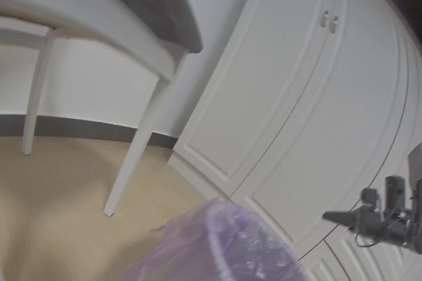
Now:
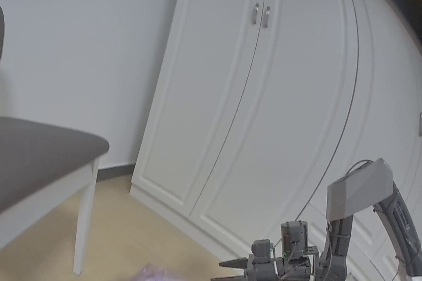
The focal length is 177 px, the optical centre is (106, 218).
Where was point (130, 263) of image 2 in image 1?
[167, 222]
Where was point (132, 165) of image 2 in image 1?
[174, 138]
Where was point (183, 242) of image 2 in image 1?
hidden
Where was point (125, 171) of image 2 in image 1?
[166, 143]
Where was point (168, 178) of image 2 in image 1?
[216, 151]
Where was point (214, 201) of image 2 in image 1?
[262, 184]
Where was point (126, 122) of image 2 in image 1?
[179, 90]
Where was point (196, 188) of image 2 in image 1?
[246, 166]
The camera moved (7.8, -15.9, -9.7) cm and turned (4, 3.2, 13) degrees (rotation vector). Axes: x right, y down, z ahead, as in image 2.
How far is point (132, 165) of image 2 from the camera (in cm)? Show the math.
Same point in image 1: (174, 138)
Lens distortion: too large to triangulate
Depth by eye: about 127.5 cm
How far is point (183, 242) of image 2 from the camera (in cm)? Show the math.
Same point in image 1: hidden, so can't triangulate
Depth by eye: about 82.0 cm
